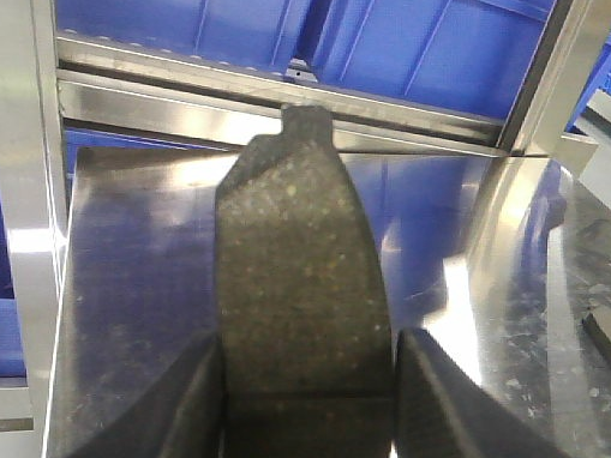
[INFO] distance camera to the point at (289, 164): 4.3 inches
[INFO] distance camera to the point at (3, 413): 35.4 inches
[INFO] distance camera to the point at (328, 435): 4.4 inches
[INFO] distance camera to the point at (335, 255): 4.2 inches
[INFO] distance camera to the point at (71, 217): 20.9 inches
